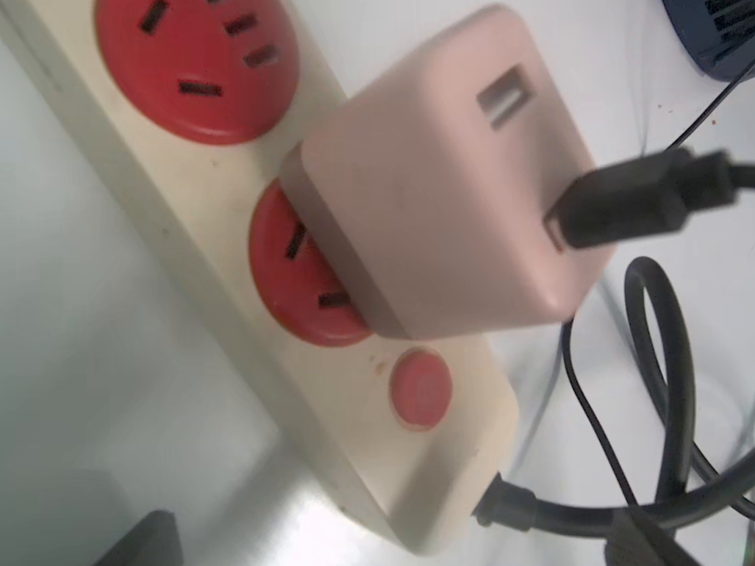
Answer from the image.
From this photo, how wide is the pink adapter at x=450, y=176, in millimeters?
Approx. 48 millimeters
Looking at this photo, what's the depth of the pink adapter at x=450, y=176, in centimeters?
Approx. 6.5 centimeters
